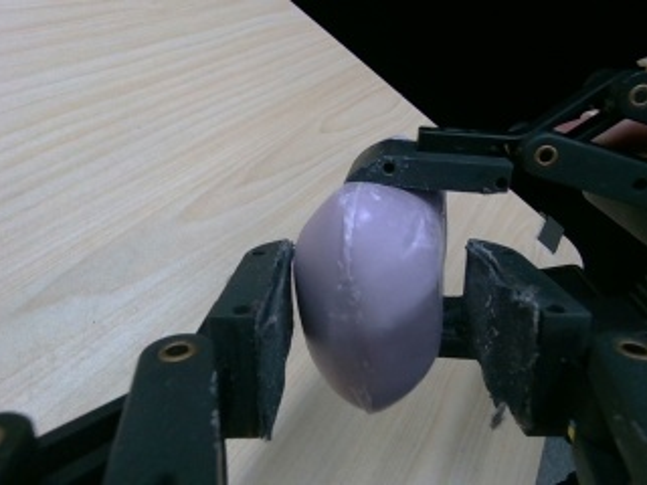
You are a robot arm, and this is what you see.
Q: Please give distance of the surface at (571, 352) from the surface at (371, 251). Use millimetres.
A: 46
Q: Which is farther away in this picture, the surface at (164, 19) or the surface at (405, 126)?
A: surface at (405, 126)
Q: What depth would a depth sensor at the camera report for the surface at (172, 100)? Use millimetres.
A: 309
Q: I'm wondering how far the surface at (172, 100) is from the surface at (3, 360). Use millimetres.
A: 195
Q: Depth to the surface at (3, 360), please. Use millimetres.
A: 184
